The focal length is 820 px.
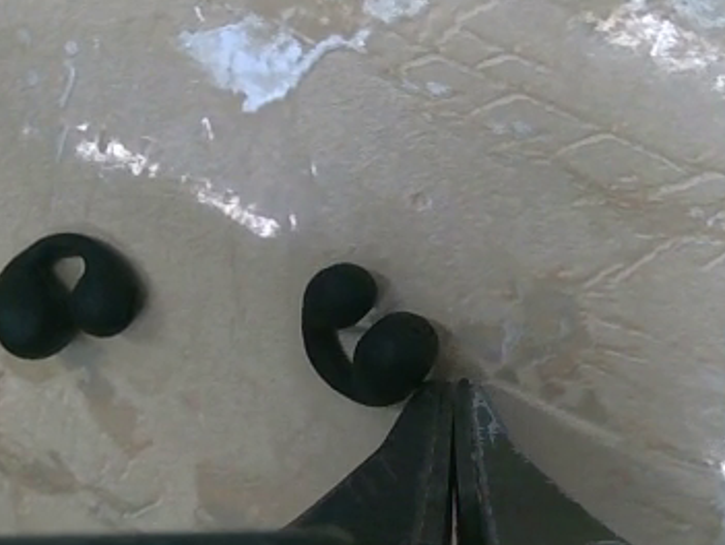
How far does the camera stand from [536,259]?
0.469 feet

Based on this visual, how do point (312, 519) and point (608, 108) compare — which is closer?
point (312, 519)

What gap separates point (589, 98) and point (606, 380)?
0.164 ft

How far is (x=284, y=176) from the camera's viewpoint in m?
0.153

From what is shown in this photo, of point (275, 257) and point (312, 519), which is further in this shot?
point (275, 257)

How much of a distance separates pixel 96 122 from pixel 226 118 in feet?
0.087

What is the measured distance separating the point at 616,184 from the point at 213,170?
0.243ft

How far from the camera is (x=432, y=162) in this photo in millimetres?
146

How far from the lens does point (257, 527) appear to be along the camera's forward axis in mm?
166

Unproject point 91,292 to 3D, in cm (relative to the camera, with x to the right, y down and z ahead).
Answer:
(-5.0, 0.4, 15.8)

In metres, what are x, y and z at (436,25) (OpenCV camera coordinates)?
(0.013, -0.043, 0.142)

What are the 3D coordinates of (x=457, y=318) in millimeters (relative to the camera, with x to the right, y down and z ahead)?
(18, 9, 148)

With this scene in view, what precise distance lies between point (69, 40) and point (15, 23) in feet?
0.038

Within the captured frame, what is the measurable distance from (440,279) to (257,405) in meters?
0.045

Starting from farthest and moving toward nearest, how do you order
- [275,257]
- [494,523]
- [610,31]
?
1. [275,257]
2. [610,31]
3. [494,523]

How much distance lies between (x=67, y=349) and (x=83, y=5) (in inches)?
2.63

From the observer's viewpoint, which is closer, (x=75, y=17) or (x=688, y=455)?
(x=688, y=455)

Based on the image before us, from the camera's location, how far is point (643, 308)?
139mm

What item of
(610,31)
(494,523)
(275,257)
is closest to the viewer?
(494,523)

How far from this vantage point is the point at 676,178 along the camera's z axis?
13.4 cm

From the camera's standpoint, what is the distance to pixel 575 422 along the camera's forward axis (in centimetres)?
14.5

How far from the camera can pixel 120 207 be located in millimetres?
163

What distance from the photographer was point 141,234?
0.163 meters
